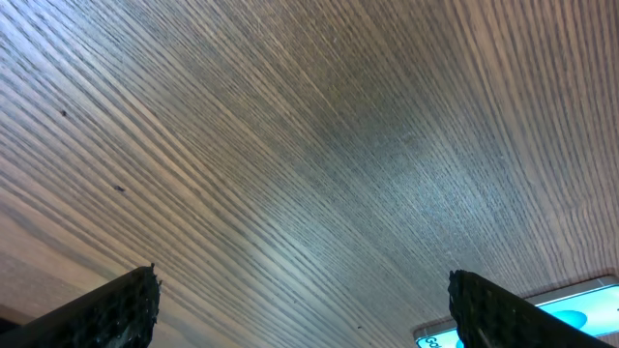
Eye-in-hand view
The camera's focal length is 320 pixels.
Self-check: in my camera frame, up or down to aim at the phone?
down

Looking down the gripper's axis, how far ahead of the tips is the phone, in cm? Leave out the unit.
8.8

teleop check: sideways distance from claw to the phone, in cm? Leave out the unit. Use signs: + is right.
19.6

